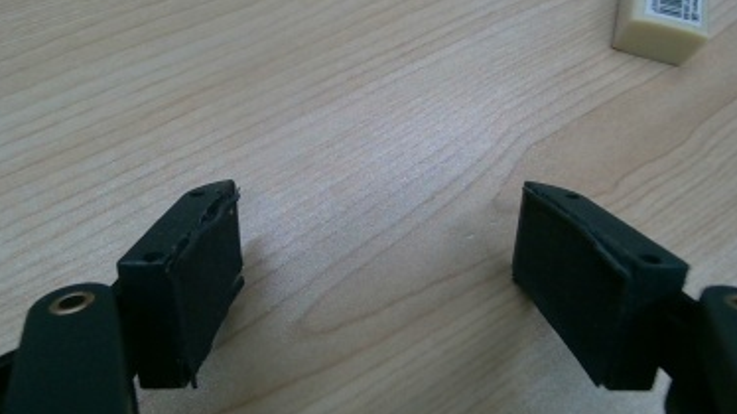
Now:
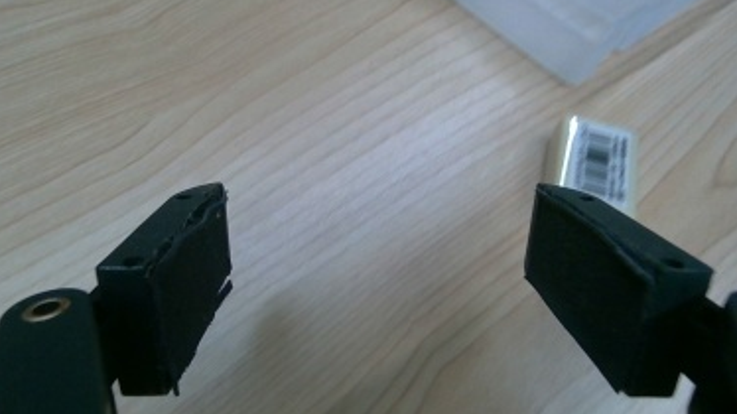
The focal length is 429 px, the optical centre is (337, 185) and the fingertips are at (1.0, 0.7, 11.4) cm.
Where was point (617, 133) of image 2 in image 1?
out of view
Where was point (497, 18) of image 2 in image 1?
out of view
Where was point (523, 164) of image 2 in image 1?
[597, 12]
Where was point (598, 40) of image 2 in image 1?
out of view
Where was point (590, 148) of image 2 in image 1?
out of view
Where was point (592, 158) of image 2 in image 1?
out of view
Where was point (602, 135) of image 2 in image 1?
out of view
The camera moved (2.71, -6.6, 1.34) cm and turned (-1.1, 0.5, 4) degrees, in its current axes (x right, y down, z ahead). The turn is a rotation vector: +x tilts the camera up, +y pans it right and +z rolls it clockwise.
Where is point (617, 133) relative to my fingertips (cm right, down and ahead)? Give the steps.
In image 1: out of view, so can't triangulate
Estimated depth ≈ 13.1 cm
Right of the camera = (x − centre x) × depth ÷ focal length = (617 − 337) × 13.1 ÷ 429 = 8.6 cm
Down from the camera = (y − centre y) × depth ÷ focal length = (133 − 185) × 13.1 ÷ 429 = -1.6 cm
From the fingertips = (right, down, depth) − fingertips = (8.6, -1.6, 13.1) − (1.0, 0.7, 11.4) = (7.6, -2.3, 1.7) cm
Between the fingers? no
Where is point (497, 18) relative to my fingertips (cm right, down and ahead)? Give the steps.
In image 1: out of view, so can't triangulate
Estimated depth ≈ 16.4 cm
Right of the camera = (x − centre x) × depth ÷ focal length = (497 − 337) × 16.4 ÷ 429 = 6.1 cm
Down from the camera = (y − centre y) × depth ÷ focal length = (18 − 185) × 16.4 ÷ 429 = -6.4 cm
From the fingertips = (right, down, depth) − fingertips = (6.1, -6.4, 16.4) − (1.0, 0.7, 11.4) = (5.1, -7.1, 5.0) cm
Between the fingers? no
